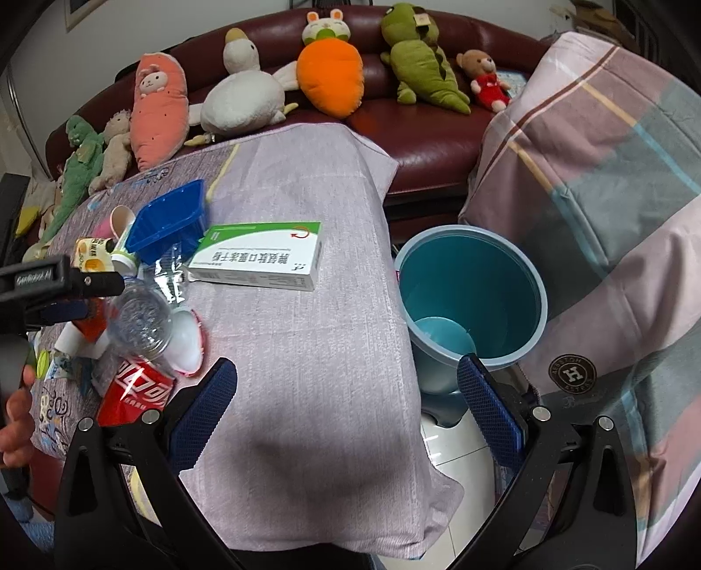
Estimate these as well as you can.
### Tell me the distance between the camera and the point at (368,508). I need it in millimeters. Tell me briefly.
Roughly 152 mm.

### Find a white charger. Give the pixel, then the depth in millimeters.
I can't spot any white charger.

